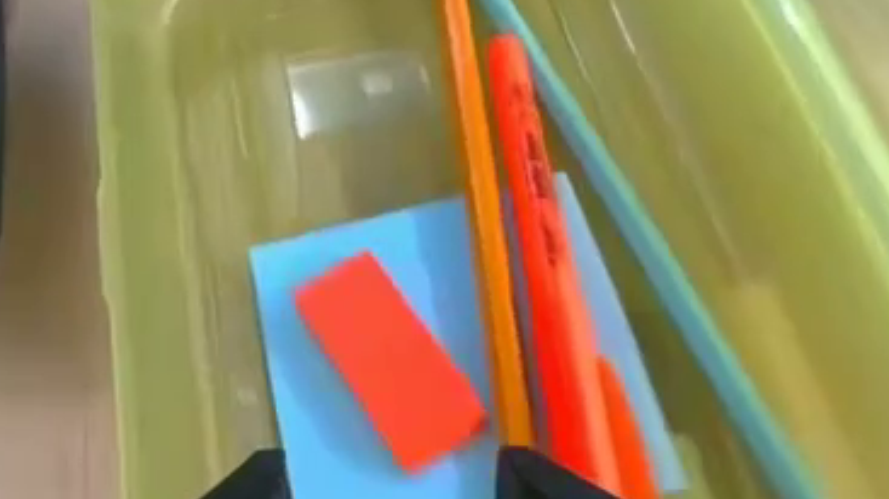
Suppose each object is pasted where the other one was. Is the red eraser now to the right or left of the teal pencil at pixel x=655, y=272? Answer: Right.
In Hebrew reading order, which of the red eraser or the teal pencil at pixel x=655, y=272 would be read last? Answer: The red eraser.
